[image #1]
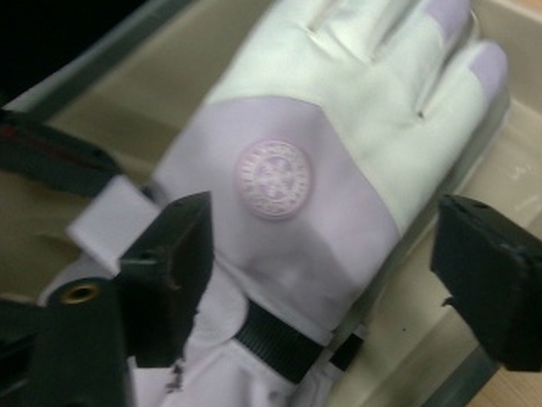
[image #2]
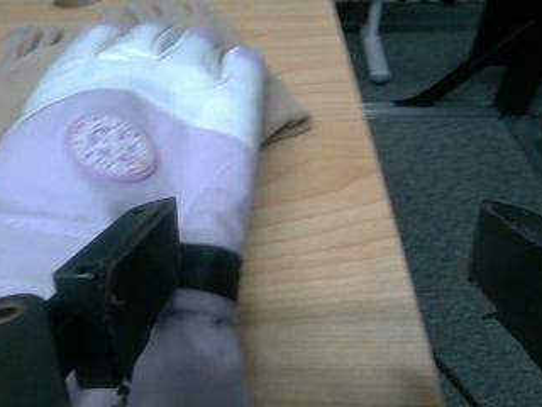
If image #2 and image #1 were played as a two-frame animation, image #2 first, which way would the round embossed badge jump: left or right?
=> right
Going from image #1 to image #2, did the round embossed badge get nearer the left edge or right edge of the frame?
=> left edge
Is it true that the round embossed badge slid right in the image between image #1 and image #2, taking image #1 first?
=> no
